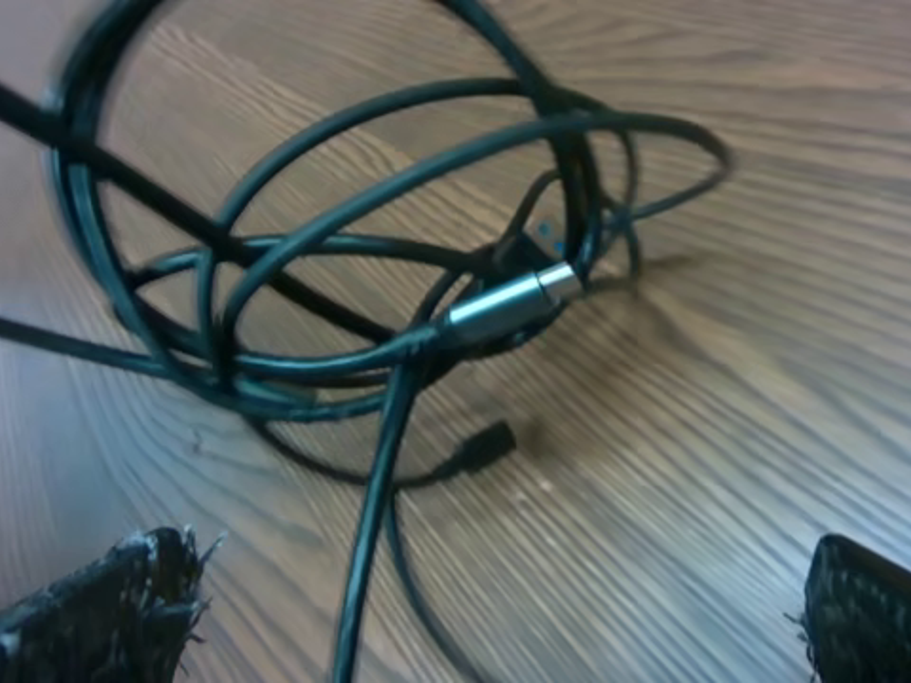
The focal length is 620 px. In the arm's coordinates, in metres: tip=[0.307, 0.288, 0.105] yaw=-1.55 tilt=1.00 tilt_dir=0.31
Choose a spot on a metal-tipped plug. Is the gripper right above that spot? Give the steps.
Metal-tipped plug: pixel (488, 315)
Where the gripper would land: (661, 622)
Error right in the picture ≈ -0.025 m
Error up in the picture ≈ 0.072 m
Picture right, in the arm's axes = (cos(yaw), sin(yaw)) = (cos(-1.55), sin(-1.55)) = (0.021, -1.000)
Picture up, in the arm's axes = (-sin(yaw), cos(yaw)) = (1.000, 0.021)
Move = error right × picture right + error up × picture up = -0.025 × (0.021, -1.000) + 0.072 × (1.000, 0.021) = (0.071, 0.027) m
Target = tip + move = (0.307, 0.288) + (0.071, 0.027) = (0.378, 0.315) m
Distance to move = √(0.071² + 0.027²) = 0.076 m
Lined up (within 0.02 m)? 0.076 ≥ 0.02, so no
